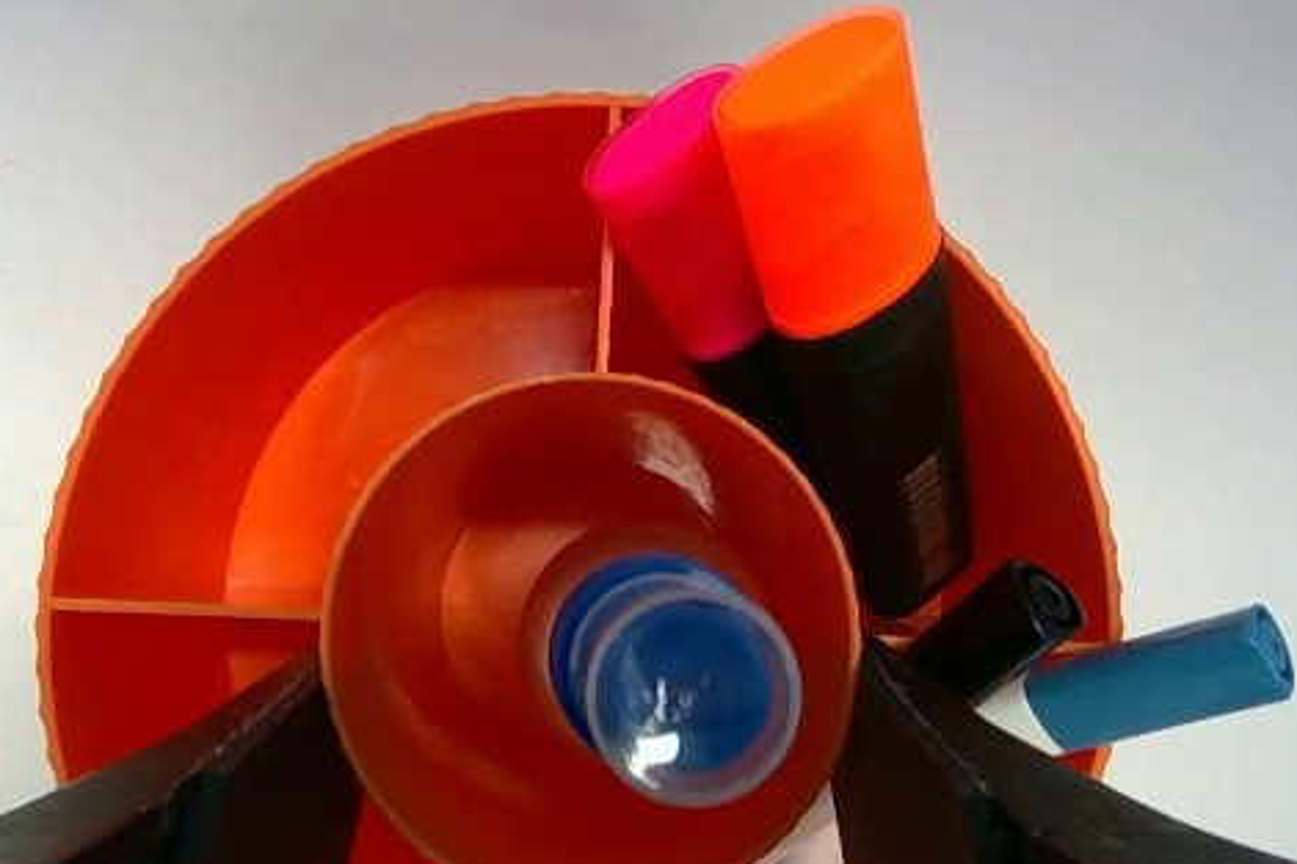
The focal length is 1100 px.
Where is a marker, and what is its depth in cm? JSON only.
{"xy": [818, 120], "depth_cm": 12.2}
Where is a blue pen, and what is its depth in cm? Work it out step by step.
Position in the image: (1212, 669)
Endpoints: (1123, 644), (1148, 732)
Span in the image = sqrt((1148 - 1123)^2 + (732 - 644)^2) = 91 px
True span: about 1.2 cm
Depth = focal length * true span / span in the image = 1100 * 1.2 / 91 = 14.5 cm
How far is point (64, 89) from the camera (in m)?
0.235
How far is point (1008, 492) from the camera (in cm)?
17.0
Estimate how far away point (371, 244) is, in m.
0.168
